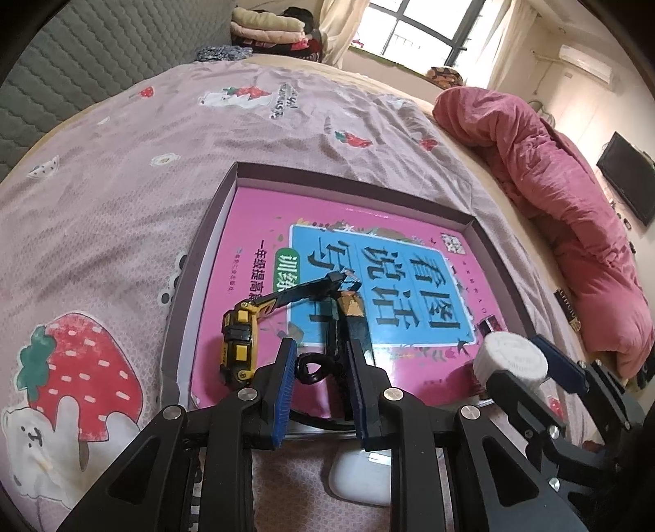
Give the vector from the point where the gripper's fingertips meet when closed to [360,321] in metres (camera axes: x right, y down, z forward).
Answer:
(0.023, -0.009, 0.023)

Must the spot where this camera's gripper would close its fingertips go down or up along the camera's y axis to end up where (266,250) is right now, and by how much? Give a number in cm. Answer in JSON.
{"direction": "up", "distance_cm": 5.9}

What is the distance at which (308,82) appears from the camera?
562 millimetres

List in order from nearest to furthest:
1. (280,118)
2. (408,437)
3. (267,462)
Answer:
(408,437) < (267,462) < (280,118)

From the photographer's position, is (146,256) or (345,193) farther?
(345,193)

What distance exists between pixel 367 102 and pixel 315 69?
2.386 ft

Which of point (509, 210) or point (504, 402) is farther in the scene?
point (509, 210)

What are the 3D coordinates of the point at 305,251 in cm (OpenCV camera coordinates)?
(-1.5, -2.5, 20.8)

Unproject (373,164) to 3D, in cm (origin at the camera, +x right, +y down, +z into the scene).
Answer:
(7.7, -17.9, 35.5)

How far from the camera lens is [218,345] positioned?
0.14m

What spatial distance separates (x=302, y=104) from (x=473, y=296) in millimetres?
482

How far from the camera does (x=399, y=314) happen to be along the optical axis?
19.2 cm

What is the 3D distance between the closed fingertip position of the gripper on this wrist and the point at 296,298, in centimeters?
4.4

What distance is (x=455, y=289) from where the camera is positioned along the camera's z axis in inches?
9.14

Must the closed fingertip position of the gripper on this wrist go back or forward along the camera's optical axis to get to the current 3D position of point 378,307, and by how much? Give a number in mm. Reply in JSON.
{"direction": "forward", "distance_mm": 60}

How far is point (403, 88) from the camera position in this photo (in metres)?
2.10

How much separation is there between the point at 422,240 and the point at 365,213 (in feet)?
0.23

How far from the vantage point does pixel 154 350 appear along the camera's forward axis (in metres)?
0.13

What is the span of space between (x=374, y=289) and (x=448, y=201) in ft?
0.82

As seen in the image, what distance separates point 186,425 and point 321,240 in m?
0.18

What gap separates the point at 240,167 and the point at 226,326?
0.18m

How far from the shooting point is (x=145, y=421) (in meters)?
0.10

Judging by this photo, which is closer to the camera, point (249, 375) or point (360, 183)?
point (249, 375)

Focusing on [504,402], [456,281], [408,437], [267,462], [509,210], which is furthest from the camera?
[509,210]

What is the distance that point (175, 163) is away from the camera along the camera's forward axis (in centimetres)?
23.1

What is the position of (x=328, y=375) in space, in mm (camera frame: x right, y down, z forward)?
(3, 59, 150)

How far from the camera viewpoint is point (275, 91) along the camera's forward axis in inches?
18.14
